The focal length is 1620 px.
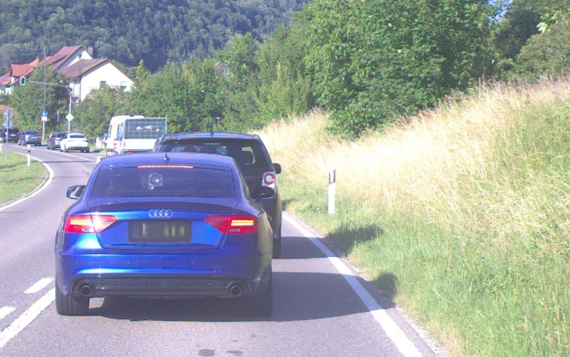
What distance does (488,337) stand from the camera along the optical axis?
36.7 feet

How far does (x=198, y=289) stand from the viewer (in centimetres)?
1261

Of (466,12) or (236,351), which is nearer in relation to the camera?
(236,351)

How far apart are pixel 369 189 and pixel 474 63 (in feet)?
65.2

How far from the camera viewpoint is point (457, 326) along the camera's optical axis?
1230cm

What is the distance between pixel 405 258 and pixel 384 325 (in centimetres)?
537

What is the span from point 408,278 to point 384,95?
3643cm

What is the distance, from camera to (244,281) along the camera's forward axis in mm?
12789

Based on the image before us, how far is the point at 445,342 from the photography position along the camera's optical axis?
12348 mm

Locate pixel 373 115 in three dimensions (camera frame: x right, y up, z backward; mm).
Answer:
(3269, 2285, -59591)

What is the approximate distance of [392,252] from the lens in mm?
20349

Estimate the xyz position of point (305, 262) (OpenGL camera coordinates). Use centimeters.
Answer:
(26, -103, -2011)

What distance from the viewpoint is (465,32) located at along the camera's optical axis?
51320 millimetres

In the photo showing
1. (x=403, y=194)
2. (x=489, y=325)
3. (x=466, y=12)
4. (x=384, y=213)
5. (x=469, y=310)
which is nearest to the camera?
(x=489, y=325)

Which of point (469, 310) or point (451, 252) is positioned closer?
point (469, 310)

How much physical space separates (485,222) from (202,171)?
8.46 meters

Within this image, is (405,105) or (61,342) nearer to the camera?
(61,342)

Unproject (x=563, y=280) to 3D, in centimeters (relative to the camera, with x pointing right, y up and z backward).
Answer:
(245, -89, -1431)

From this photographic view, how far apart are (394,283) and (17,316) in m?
4.79

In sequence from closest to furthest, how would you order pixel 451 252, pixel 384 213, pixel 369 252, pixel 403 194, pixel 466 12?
pixel 451 252 < pixel 369 252 < pixel 384 213 < pixel 403 194 < pixel 466 12

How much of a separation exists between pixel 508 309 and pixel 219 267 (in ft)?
7.40

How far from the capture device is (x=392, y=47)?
5109cm

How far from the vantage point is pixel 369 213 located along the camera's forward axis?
27651 mm
